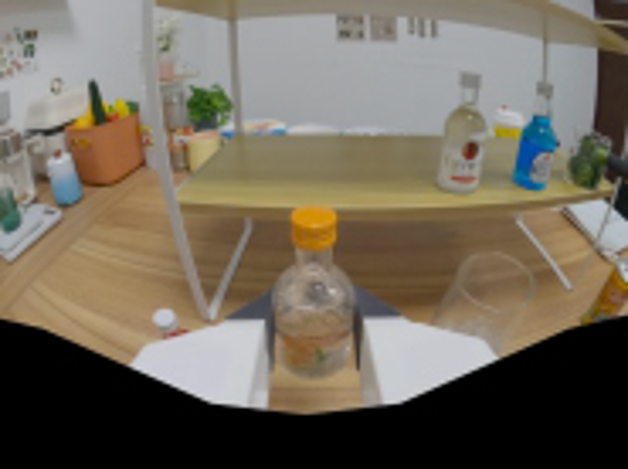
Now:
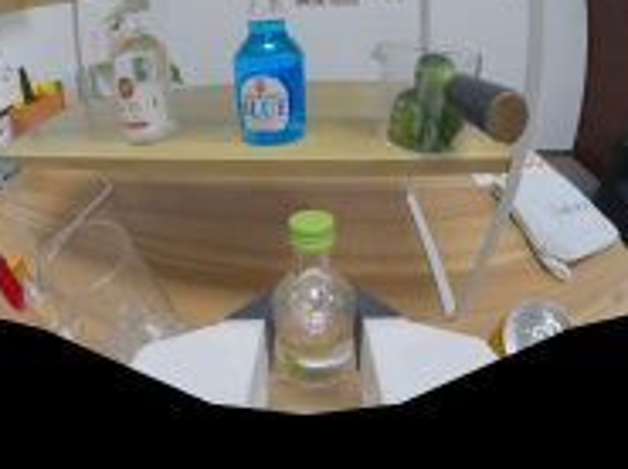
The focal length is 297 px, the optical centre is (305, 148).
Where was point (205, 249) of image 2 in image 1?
[403, 276]
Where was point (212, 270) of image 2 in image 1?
[421, 291]
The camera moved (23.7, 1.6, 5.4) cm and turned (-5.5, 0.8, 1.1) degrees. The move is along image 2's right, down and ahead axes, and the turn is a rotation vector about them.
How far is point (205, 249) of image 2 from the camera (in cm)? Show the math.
Same point in image 1: (403, 276)
Lens distortion: too large to triangulate
Depth by eye ≈ 30.6 cm
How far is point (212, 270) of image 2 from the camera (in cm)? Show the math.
Same point in image 1: (421, 291)
Lens distortion: too large to triangulate
Depth by eye ≈ 27.8 cm
